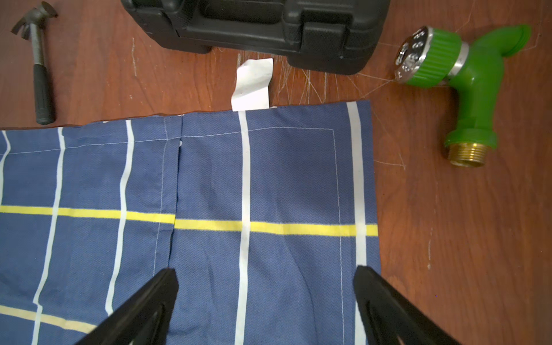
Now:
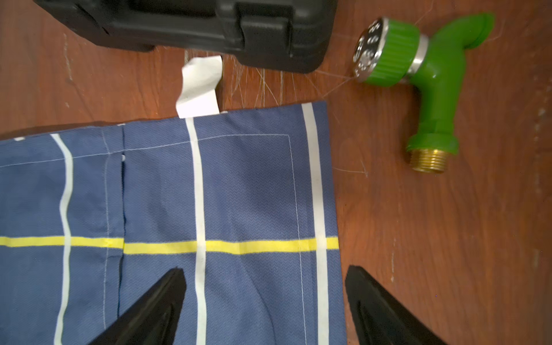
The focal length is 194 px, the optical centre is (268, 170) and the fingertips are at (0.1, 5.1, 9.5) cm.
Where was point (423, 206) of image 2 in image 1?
[460, 199]
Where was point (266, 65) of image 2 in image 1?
[315, 65]
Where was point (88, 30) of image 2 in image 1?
[162, 33]
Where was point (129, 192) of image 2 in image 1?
[183, 174]
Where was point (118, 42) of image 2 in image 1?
[184, 44]
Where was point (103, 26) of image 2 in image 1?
[177, 29]
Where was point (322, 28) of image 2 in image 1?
[374, 33]
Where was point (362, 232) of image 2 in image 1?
[400, 220]
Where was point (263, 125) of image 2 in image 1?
[309, 119]
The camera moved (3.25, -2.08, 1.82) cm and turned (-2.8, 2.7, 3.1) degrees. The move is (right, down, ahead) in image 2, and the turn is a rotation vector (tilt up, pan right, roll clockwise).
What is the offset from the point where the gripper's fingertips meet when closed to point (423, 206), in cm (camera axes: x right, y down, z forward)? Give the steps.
In image 1: (460, 199)
Lens distortion: small
Corrected for the turn = (460, 199) rotated by (2.8, -2.7, -3.1) degrees = (443, 179)
Shift in y = 179 - 206 = -27 px
Pixels from centre = 179 - 170 = 9 px
Depth = (focal length * move down - pixels from centre * move ahead) / shift = (194 * (-2.08) - 9 * 1.82) / (-27) = (-403.52 - 16.38) / (-27) = -419.9 / (-27) = 15.6 cm
Right of the camera ~ 12.5 cm
Down from the camera ~ 2.7 cm
Offset = (right, down, depth) - fingertips = (12.5, 2.7, 15.6) - (0.1, 5.1, 9.5) = (12.4, -2.4, 6.1) cm
Between the fingers? no
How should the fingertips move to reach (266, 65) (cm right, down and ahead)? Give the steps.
In image 1: (315, 65)
Lens distortion: small
Corrected for the turn = (315, 65) rotated by (2.8, -2.7, -3.1) degrees = (301, 51)
Shift in x = 301 - 266 = 35 px
Pixels from centre = 301 - 268 = 33 px
Depth = (focal length * move right - pixels from centre * move ahead) / shift = (194 * 3.25 - 33 * 1.82) / 35 = (630.5 - 60.06) / 35 = 570.44 / 35 = 16.3 cm
Right of the camera ~ -0.2 cm
Down from the camera ~ -8.3 cm
Offset = (right, down, depth) - fingertips = (-0.2, -8.3, 16.3) - (0.1, 5.1, 9.5) = (-0.3, -13.4, 6.8) cm
Between the fingers? no
